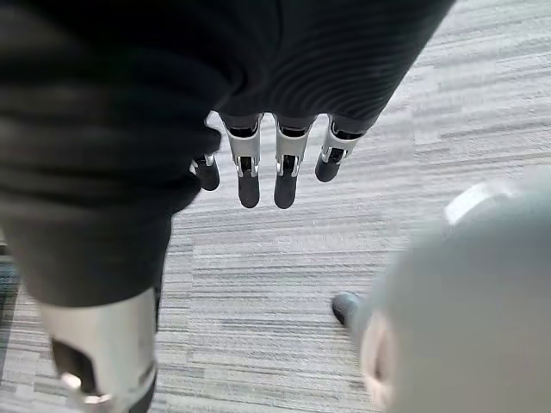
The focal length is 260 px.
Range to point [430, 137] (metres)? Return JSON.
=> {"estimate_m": 0.563}
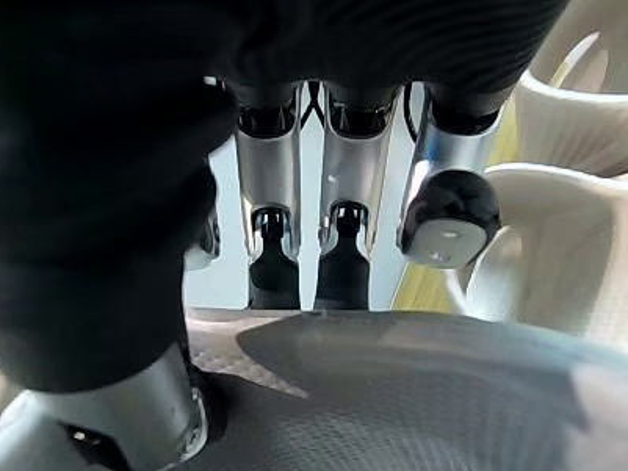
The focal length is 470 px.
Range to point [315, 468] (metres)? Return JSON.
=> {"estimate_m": 0.104}
